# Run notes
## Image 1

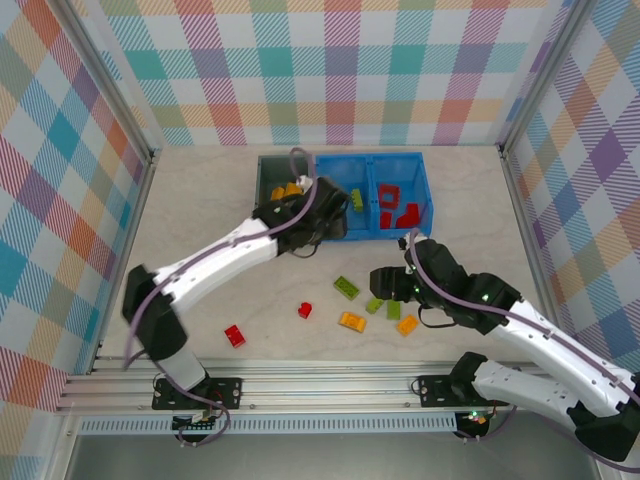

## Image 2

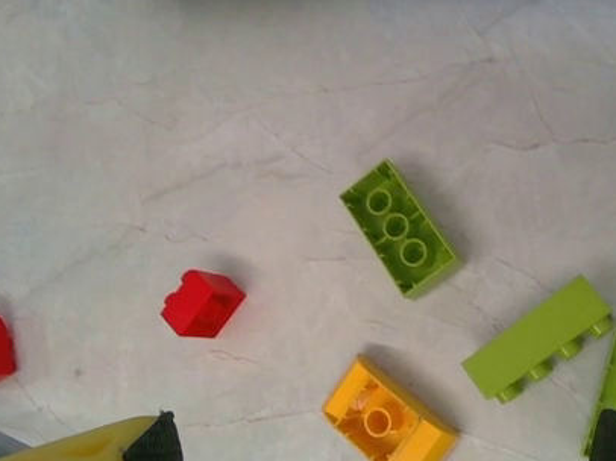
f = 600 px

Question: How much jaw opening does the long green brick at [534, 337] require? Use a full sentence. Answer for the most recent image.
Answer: From the image, the width of the long green brick at [534, 337] is estimated at 2cm.

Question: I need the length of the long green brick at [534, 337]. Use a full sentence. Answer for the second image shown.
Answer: The estimated length of the long green brick at [534, 337] is 6cm.

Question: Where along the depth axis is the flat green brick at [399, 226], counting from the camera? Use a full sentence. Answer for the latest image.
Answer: Relative to the camera, the flat green brick at [399, 226] sits at a depth of 30cm.

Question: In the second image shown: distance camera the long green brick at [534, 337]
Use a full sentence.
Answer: The camera is separated from the long green brick at [534, 337] by 25cm.

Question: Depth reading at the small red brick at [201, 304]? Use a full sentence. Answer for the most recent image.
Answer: Relative to the camera, the small red brick at [201, 304] sits at a depth of 31cm.

